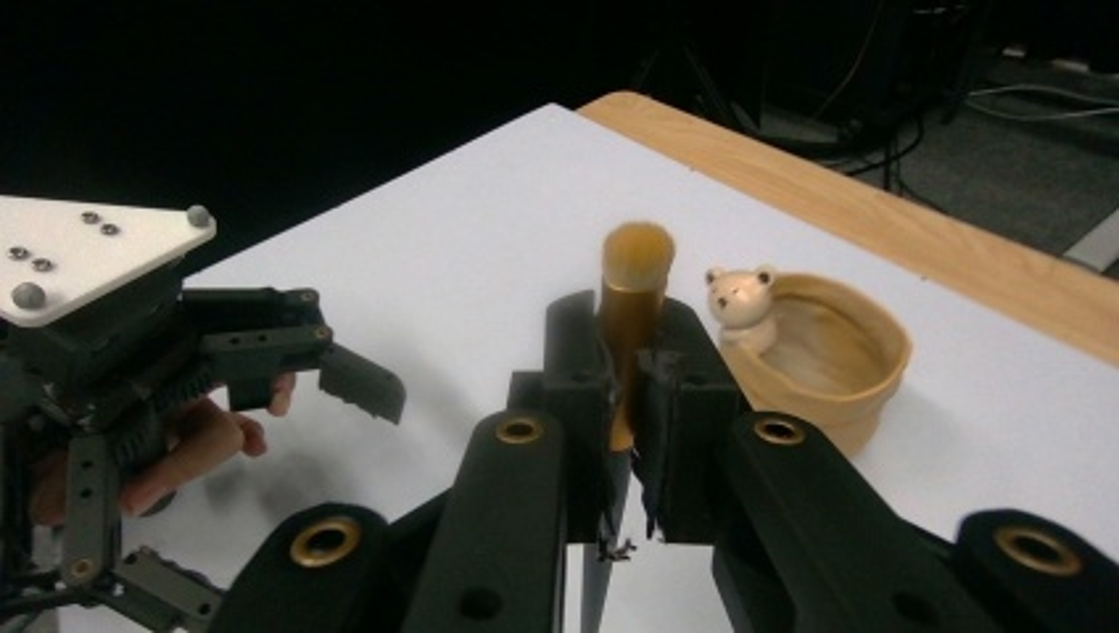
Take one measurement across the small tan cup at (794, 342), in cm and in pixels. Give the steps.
True size: about 8.3 cm
Endpoints: (707, 297), (892, 393)
Size in pixels = sqrt((892 - 707)^2 + (393 - 297)^2) = 208 px
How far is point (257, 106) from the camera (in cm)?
83.0
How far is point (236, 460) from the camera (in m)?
0.342
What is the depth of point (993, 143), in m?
1.482
